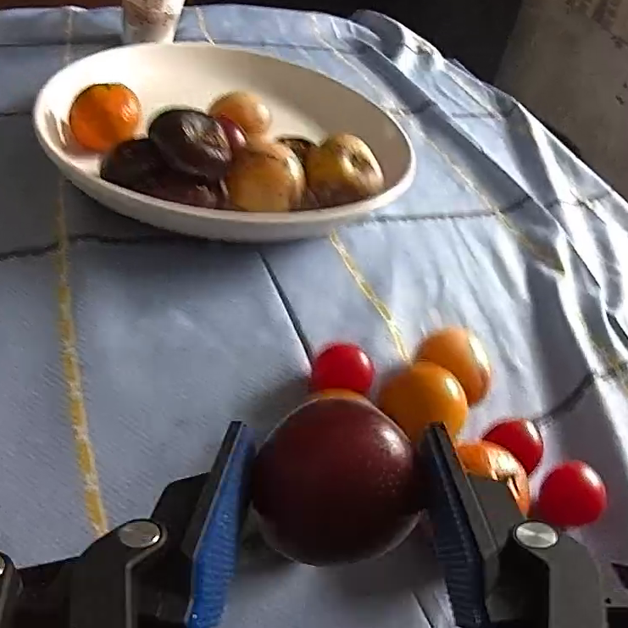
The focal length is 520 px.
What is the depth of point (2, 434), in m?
0.168
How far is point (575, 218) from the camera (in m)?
0.429
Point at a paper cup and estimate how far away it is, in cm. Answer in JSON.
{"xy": [155, 1], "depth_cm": 41.1}
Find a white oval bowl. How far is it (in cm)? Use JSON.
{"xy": [344, 107], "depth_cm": 40.1}
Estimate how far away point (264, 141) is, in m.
0.273
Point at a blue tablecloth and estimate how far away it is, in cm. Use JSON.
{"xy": [5, 361], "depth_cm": 18.8}
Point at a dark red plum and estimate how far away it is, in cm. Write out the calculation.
Position in the image: (340, 480)
Edges: (252, 492), (416, 467)
Apparent size = √((416 - 252)² + (492 - 467)²) = 166 px
Real size ≈ 3.6 cm
Distance = focal length × real size / apparent size = 520 × 3.6 / 166 = 11.3 cm
